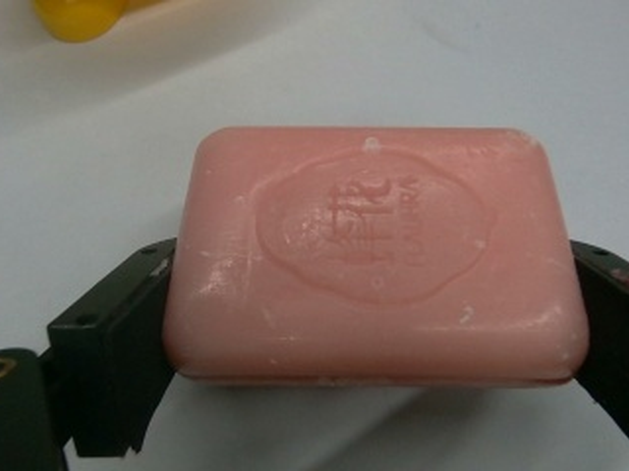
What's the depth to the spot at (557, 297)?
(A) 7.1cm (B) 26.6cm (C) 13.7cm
A
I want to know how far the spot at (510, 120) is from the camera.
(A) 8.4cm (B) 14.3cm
B
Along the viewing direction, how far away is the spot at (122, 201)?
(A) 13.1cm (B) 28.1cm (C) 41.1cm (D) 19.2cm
A
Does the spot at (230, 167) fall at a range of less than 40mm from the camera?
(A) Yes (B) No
B
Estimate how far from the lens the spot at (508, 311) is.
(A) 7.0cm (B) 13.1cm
A
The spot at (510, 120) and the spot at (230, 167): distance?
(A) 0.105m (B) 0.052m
A
